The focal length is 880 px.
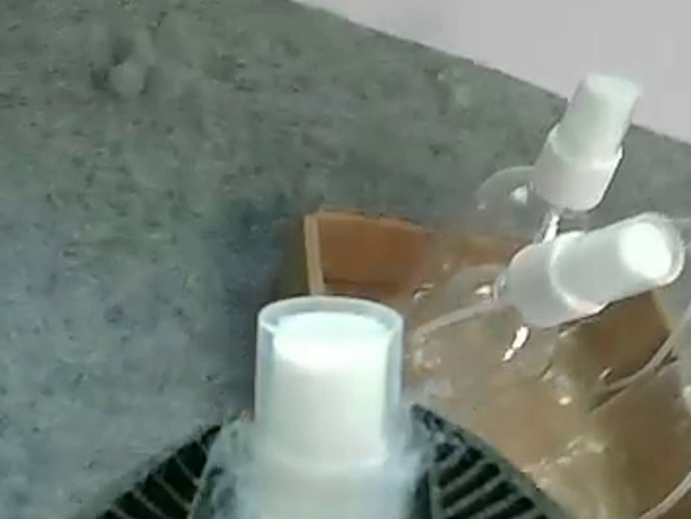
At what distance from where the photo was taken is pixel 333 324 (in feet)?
0.37

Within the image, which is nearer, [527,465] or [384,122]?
[527,465]

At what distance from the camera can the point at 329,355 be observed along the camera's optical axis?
10.8cm

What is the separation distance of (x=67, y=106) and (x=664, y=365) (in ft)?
0.86

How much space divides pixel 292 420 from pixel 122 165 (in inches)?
10.46

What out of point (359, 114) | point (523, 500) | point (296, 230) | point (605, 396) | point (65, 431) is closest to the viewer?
point (523, 500)

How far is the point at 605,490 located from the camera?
1.149ft

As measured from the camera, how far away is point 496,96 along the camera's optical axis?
0.47m

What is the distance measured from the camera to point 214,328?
1.075 feet

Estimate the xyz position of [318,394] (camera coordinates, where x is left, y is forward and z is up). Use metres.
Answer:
(0.003, 0.108, -0.017)

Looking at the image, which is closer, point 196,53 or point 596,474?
point 596,474

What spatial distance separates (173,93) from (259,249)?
0.09 meters

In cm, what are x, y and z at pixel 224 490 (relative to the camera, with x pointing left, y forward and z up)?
(1.6, 11.7, -3.1)

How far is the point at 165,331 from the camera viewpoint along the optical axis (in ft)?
1.05

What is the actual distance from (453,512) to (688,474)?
264 mm

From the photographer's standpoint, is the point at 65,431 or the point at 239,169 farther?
the point at 239,169

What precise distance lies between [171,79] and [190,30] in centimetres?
3.5

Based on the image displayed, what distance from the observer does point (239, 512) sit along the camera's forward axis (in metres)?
0.12

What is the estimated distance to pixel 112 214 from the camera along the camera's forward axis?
340mm

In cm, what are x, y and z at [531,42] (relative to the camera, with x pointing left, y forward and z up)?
(-9.4, 46.6, 11.0)

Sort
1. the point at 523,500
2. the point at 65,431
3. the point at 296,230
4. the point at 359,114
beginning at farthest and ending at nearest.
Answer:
the point at 359,114, the point at 296,230, the point at 65,431, the point at 523,500

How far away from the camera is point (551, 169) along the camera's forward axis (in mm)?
272

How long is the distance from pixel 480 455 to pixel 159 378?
20.8 centimetres
